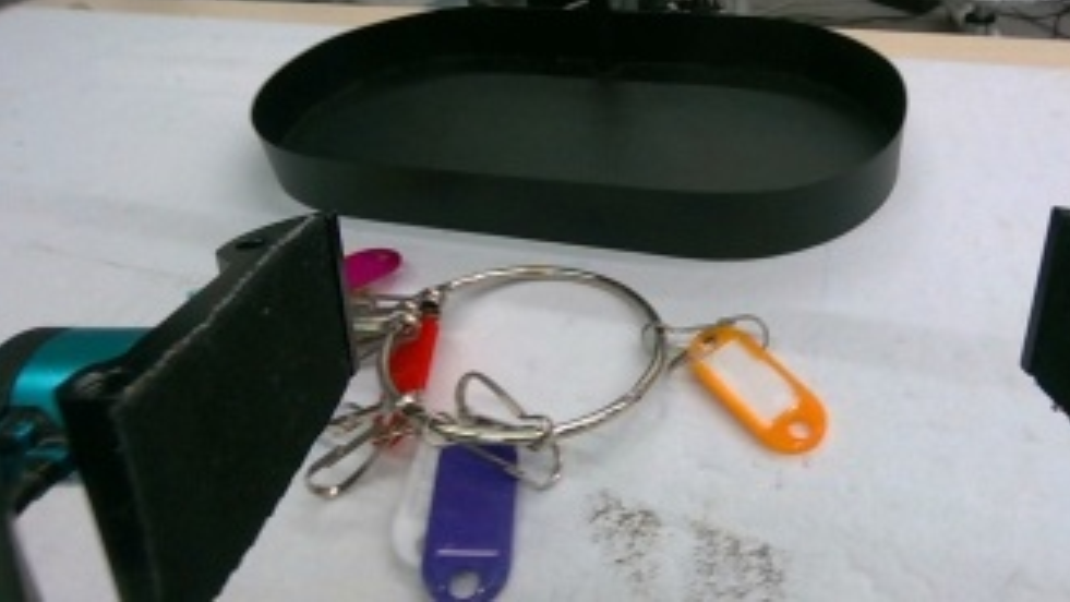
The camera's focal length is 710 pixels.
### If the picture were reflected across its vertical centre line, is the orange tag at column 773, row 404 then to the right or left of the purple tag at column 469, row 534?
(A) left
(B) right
(A) left

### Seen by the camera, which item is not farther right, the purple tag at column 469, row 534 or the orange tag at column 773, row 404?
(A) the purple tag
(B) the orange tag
(A) the purple tag

